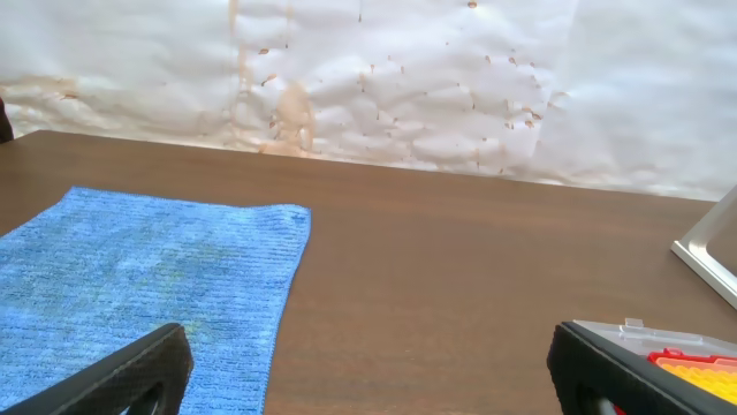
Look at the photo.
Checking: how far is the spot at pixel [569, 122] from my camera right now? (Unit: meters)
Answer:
0.573 m
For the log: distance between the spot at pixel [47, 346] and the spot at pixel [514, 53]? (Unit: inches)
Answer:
24.0 in
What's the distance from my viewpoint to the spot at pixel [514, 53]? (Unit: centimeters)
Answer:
53.2 cm
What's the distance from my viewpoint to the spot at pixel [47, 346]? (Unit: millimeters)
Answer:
267 mm
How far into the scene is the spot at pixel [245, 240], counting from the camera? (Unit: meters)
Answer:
0.400 m
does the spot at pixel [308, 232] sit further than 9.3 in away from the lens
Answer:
yep
